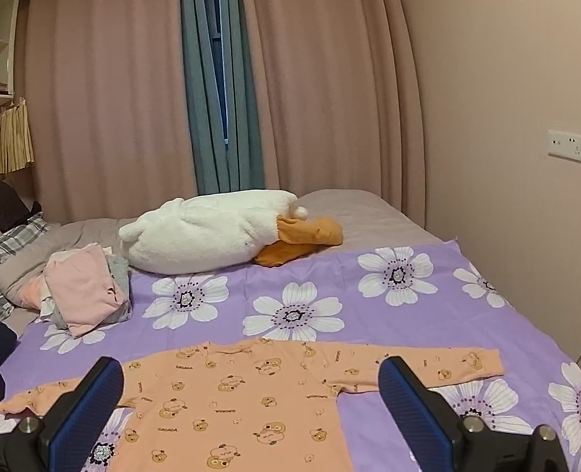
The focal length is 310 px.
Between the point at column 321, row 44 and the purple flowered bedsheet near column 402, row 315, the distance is 1388 millimetres.
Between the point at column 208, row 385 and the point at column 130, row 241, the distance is 523 millimetres.
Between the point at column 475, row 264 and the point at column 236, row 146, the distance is 1300 millimetres.
